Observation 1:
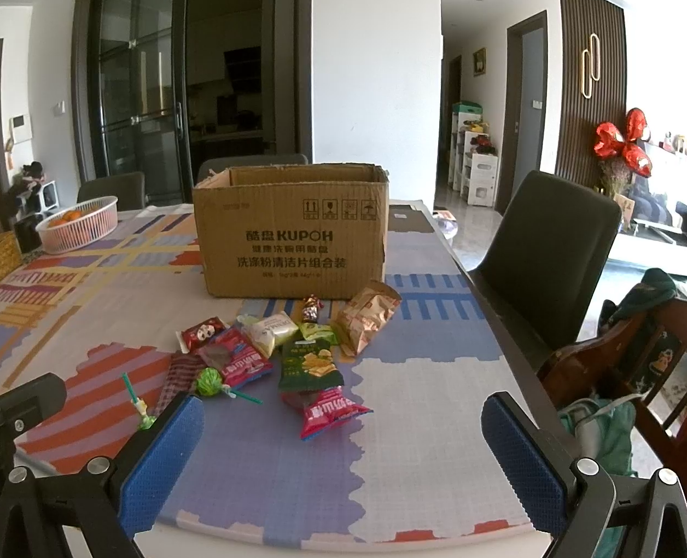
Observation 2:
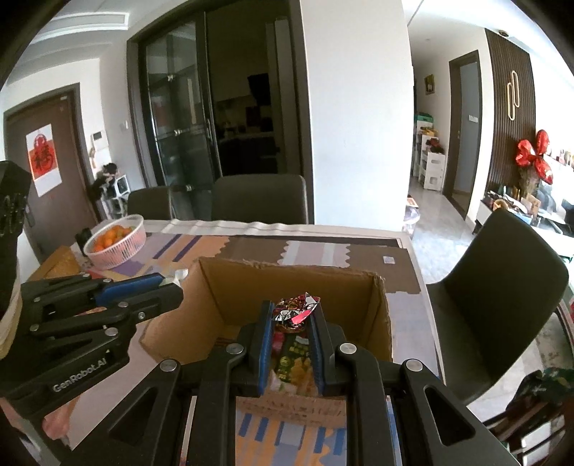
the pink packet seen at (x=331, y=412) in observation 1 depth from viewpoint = 23.7 cm
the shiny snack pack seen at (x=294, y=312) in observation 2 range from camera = 10.5 cm
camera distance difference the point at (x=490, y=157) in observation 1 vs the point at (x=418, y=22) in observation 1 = 205.8 cm
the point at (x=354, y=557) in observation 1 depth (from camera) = 15.8 cm
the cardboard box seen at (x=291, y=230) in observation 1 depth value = 38.0 cm
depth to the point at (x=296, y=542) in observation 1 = 16.3 cm
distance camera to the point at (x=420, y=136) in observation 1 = 146.9 cm
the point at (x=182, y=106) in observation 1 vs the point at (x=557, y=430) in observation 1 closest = The point at (x=557, y=430) in observation 1
